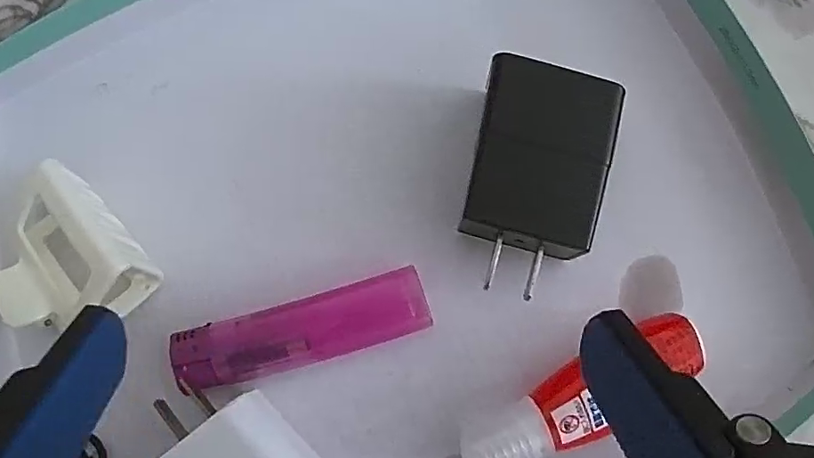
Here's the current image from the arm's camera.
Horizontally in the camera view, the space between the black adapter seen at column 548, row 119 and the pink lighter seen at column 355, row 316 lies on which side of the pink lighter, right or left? right
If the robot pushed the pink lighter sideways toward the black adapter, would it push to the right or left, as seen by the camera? right
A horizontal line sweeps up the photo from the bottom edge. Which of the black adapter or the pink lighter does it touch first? the pink lighter
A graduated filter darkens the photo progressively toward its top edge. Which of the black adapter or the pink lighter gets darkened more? the black adapter
